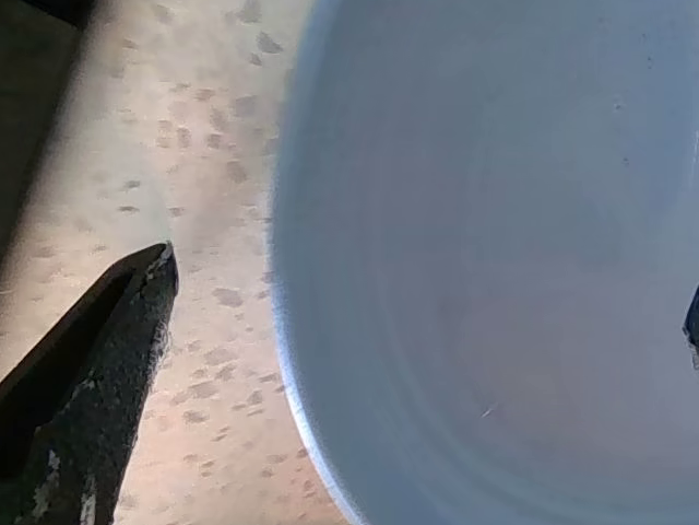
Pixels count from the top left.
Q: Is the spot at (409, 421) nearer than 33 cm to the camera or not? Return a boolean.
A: true
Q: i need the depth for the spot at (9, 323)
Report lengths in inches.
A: 5.4 in
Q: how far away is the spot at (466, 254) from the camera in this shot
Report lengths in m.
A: 0.148 m
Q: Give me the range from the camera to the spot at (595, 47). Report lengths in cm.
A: 14.4 cm
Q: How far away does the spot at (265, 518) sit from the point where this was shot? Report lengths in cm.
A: 15.9 cm
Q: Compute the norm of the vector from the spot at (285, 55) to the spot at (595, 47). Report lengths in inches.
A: 2.4 in
